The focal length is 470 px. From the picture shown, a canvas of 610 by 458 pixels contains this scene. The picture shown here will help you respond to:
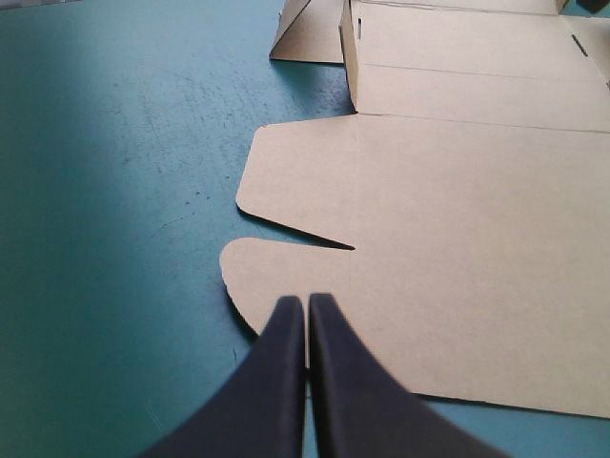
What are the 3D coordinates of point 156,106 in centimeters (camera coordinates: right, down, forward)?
(-14.6, -10.1, 48.0)

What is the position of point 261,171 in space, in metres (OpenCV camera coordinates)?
(-0.035, -0.030, 0.413)

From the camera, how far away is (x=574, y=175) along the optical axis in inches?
16.51

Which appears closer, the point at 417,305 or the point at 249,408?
the point at 249,408

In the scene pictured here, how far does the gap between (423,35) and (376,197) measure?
0.309 metres

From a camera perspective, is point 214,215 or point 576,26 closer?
point 214,215

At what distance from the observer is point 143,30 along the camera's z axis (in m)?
0.596

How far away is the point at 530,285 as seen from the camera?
1.096 ft

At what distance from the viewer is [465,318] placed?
31.4 centimetres

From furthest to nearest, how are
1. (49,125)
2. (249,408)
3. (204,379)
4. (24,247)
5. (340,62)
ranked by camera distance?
(340,62)
(49,125)
(24,247)
(204,379)
(249,408)

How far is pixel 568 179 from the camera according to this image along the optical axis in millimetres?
415

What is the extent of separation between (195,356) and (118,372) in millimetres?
45

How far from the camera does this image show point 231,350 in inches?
11.59

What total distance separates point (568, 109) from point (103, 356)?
0.485m

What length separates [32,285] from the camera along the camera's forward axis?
0.325m

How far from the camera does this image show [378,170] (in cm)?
41.8

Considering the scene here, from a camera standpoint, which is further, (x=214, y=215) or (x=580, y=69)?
(x=580, y=69)

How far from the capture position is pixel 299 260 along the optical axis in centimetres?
34.4

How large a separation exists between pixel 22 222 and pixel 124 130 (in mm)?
128

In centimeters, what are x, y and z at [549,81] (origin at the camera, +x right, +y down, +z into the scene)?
(27.7, -13.8, 53.0)

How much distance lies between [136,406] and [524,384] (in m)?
0.227

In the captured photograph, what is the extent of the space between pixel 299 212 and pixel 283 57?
0.829ft

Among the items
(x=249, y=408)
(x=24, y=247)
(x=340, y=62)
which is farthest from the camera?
(x=340, y=62)
